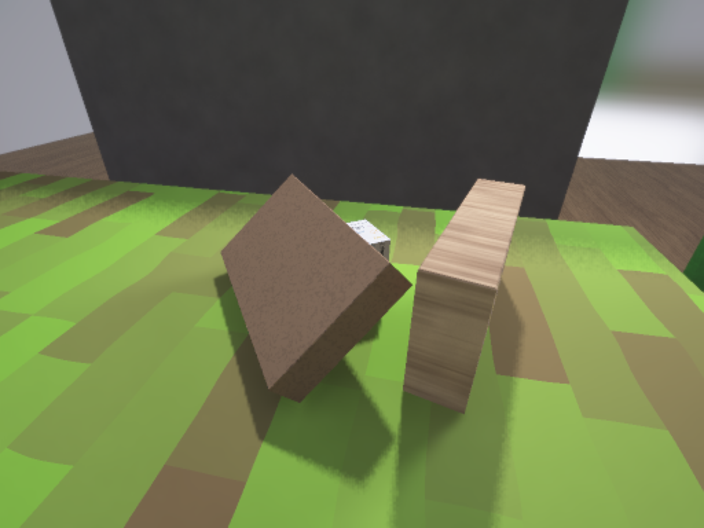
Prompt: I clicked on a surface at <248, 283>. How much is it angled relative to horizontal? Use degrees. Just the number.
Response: 41

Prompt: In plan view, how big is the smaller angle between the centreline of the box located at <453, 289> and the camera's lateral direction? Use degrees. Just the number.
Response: 64

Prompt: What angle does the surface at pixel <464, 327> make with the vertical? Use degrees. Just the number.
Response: 0

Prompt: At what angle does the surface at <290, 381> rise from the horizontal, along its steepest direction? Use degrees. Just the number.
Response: 90

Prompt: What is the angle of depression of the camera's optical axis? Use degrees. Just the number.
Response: 31

